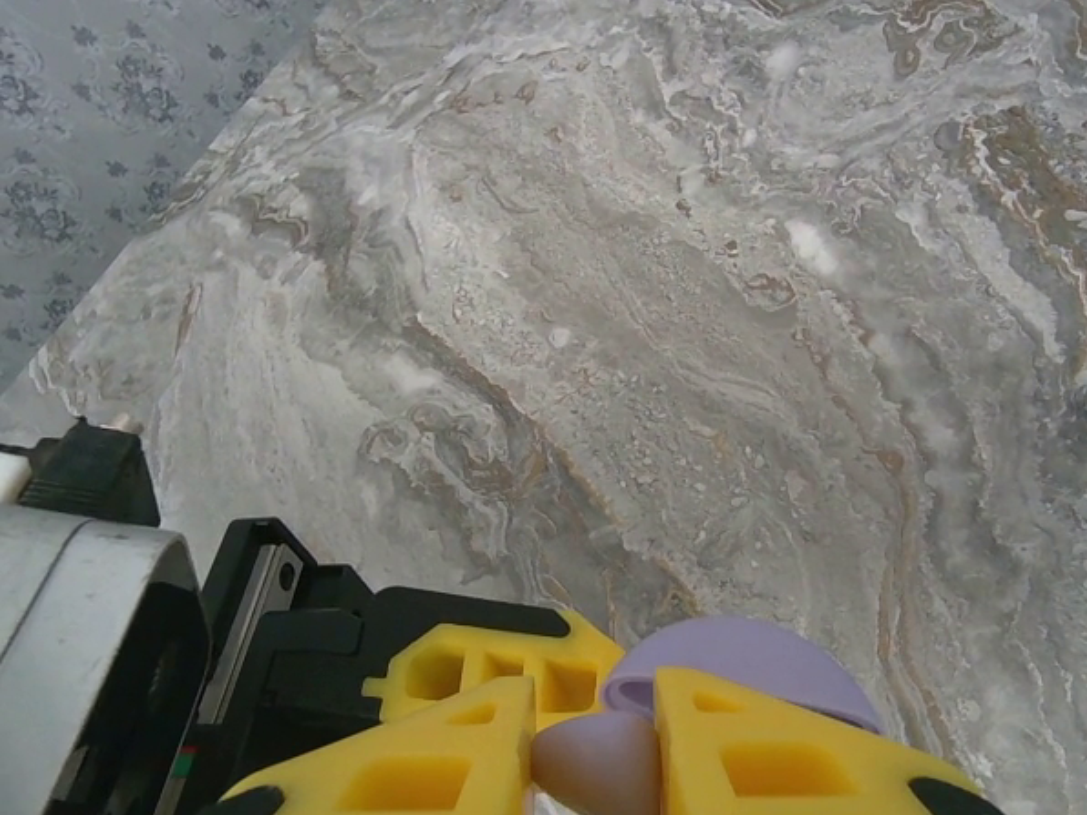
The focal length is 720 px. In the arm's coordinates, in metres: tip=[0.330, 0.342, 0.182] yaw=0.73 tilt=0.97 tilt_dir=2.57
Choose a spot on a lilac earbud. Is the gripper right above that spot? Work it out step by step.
Lilac earbud: at (593, 781)
Spot straight below the gripper: (594, 706)
Gap right in the image ~ 0.001 m
Gap up in the image ~ -0.009 m
Image right, in the arm's axes = (cos(yaw), sin(yaw)) = (cos(0.73), sin(0.73)) = (0.745, 0.667)
Image up, in the arm's axes = (-sin(yaw), cos(yaw)) = (-0.667, 0.745)
Move = gap right * image right + gap up * image up = 0.001 * (0.745, 0.667) + (-0.009) * (-0.667, 0.745) = (0.007, -0.006) m
Goal = tip + move = (0.330, 0.342) + (0.007, -0.006) = (0.337, 0.336) m
Distance to move = sqrt(0.007**2 + (-0.006)**2) = 0.009 m
Lined up (within 0.02 m)? 0.009 < 0.02, so yes
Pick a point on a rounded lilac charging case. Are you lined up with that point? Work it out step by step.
Rounded lilac charging case: at (757, 651)
Spot straight below the gripper: (594, 706)
Gap right in the image ~ 0.018 m
Gap up in the image ~ 0.011 m
Image right, in the arm's axes = (cos(yaw), sin(yaw)) = (cos(0.73), sin(0.73)) = (0.745, 0.667)
Image up, in the arm's axes = (-sin(yaw), cos(yaw)) = (-0.667, 0.745)
Move = gap right * image right + gap up * image up = 0.018 * (0.745, 0.667) + 0.011 * (-0.667, 0.745) = (0.006, 0.020) m
Goal = tip + move = (0.330, 0.342) + (0.006, 0.020) = (0.336, 0.362) m
Distance to move = sqrt(0.006**2 + 0.020**2) = 0.021 m
Lined up (within 0.02 m)? 0.021 >= 0.02, so no
